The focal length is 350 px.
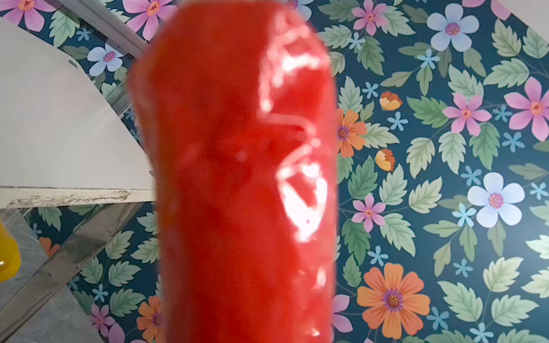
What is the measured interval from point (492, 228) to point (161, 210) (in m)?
0.70

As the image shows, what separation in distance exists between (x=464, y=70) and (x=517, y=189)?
0.21 metres

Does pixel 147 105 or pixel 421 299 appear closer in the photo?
pixel 147 105

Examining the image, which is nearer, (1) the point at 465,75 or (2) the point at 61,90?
(2) the point at 61,90

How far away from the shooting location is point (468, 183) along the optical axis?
0.65 m

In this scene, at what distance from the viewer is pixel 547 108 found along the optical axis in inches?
24.94

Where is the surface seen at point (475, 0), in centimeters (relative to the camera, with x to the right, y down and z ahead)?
(37.0, -29.8, 65.0)

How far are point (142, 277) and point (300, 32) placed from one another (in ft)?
2.41

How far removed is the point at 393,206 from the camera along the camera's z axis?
658 mm

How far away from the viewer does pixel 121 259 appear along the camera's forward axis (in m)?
0.71

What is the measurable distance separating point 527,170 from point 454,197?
12.5 centimetres

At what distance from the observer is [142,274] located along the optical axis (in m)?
0.71

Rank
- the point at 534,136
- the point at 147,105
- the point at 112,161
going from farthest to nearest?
the point at 534,136 > the point at 112,161 > the point at 147,105

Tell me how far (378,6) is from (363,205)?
0.36 meters

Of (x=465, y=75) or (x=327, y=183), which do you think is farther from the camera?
(x=465, y=75)

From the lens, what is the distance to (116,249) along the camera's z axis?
716 millimetres

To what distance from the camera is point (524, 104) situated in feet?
2.09

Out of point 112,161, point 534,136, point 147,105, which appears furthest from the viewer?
point 534,136

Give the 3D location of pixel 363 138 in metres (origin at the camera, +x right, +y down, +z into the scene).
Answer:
(0.164, -0.060, 0.667)

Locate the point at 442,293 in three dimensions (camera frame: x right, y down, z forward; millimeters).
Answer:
(289, 195, 647)

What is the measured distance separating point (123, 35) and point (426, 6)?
560 millimetres

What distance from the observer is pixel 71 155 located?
239 mm

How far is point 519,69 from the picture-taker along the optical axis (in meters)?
0.64
